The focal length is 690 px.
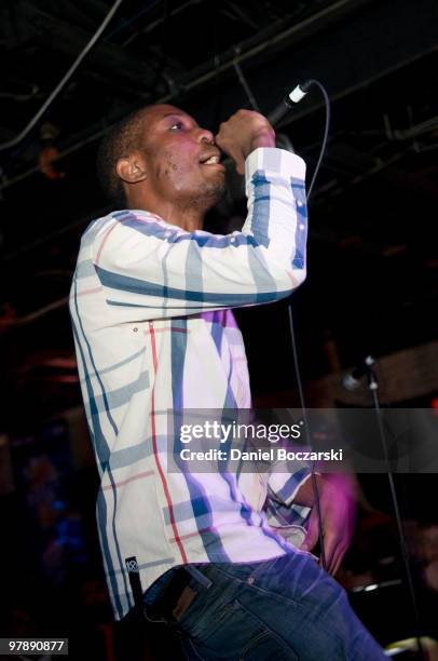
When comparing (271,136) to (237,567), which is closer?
(237,567)

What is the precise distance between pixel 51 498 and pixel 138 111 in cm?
892

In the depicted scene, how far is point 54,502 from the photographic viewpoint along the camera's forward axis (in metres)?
9.84

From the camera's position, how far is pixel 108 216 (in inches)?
55.7

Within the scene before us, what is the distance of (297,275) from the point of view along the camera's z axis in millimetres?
1293

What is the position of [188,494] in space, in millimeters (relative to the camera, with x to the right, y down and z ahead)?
(-53, 280, 1190)

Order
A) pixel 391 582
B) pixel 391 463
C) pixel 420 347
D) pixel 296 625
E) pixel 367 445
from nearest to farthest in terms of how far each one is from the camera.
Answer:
pixel 296 625 → pixel 367 445 → pixel 391 463 → pixel 391 582 → pixel 420 347

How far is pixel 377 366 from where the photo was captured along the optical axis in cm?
781

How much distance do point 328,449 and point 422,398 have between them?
6372 millimetres

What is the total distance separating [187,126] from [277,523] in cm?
95

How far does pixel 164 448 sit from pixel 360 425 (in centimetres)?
183

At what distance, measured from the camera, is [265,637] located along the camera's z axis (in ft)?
3.59

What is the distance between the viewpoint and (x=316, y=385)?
849 cm

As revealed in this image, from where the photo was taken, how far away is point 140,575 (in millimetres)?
1201

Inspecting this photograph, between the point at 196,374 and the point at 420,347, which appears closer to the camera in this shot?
the point at 196,374

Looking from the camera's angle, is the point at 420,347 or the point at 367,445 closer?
the point at 367,445

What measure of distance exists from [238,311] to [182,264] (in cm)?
581

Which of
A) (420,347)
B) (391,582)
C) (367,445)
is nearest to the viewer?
(367,445)

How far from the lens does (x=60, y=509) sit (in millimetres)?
9711

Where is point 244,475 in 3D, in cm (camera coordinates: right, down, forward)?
(5, 27, 129)

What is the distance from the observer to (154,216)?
1458mm

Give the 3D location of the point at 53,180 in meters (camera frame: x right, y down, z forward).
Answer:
(-0.93, -0.84, 3.92)

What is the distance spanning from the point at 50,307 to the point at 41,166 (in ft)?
8.33
